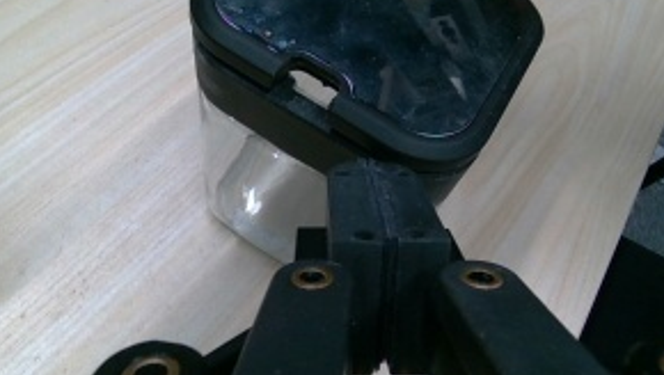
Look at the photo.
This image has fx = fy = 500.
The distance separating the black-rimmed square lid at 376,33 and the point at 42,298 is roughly 131 mm.
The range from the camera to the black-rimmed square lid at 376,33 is 115 mm.
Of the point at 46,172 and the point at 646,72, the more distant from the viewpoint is the point at 646,72.
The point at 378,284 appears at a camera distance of 80 mm.
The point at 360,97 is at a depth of 105 mm.
